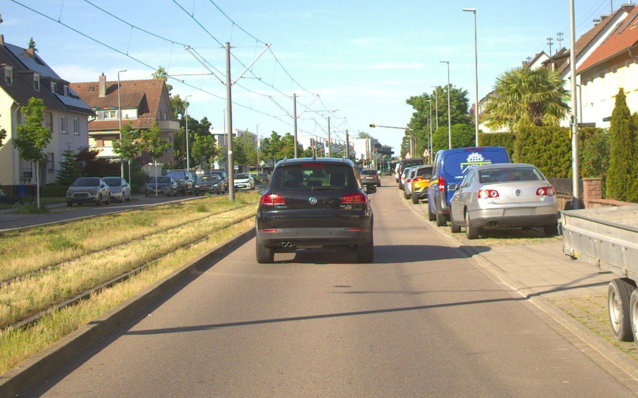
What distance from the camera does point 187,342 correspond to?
11.7 meters

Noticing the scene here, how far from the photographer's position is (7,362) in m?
9.64

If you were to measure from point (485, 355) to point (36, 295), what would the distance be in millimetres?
6724

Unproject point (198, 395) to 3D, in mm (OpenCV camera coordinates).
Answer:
(-813, 1312, 9005)

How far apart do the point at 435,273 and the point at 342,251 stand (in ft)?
6.63

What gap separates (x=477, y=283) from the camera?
17214mm

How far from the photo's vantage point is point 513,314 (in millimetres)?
13689

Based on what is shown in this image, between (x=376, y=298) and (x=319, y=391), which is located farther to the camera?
(x=376, y=298)

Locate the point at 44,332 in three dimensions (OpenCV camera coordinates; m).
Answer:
(-2.38, 1.15, 11.61)

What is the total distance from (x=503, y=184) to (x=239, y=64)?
35.1 metres

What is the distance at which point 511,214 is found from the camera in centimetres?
2546

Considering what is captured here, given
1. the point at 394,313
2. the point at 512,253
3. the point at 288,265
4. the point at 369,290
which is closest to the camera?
the point at 394,313

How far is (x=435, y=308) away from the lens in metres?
14.3

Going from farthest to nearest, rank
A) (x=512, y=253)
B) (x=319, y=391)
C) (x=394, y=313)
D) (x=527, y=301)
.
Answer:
1. (x=512, y=253)
2. (x=527, y=301)
3. (x=394, y=313)
4. (x=319, y=391)

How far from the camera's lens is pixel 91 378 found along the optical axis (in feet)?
31.7

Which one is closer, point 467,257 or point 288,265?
point 288,265

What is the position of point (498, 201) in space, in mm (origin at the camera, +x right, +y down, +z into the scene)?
(3425, 48, 25472)

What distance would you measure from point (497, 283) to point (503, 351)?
615cm

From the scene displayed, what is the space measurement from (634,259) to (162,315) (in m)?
5.46

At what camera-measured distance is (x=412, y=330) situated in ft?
41.0

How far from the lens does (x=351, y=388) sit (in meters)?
9.22

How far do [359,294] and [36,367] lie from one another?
6899 mm

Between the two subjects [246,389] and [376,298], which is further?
[376,298]
